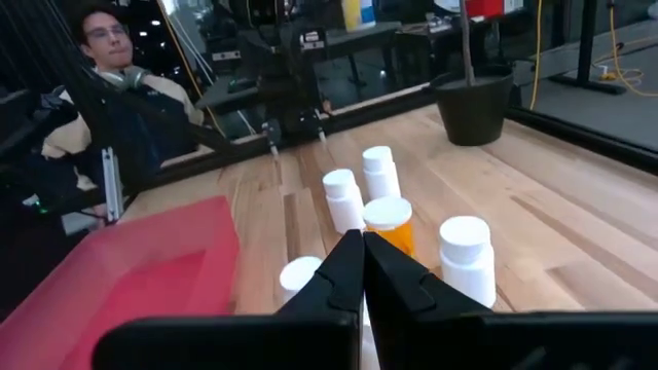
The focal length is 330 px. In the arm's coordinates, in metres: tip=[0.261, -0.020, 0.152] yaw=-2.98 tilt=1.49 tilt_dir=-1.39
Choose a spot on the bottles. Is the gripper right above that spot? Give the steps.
Bottles: at (389, 222)
Going straight down, the gripper lands: below the image
Offset right in the image ≈ 0.012 m
Offset up in the image ≈ 0.158 m
Image right, in the arm's axes = (cos(yaw), sin(yaw)) = (cos(-2.98), sin(-2.98)) = (-0.987, -0.161)
Image up, in the arm's axes = (-sin(yaw), cos(yaw)) = (0.161, -0.987)
Move = offset right × image right + offset up × image up = 0.012 × (-0.987, -0.161) + 0.158 × (0.161, -0.987) = (0.014, -0.158) m
New position = tip + move = (0.261, -0.020) + (0.014, -0.158) = (0.275, -0.178) m
Distance to move = √(0.014² + (-0.158)²) = 0.159 m
Lined up (within 0.02 m)? 0.159 ≥ 0.02, so no
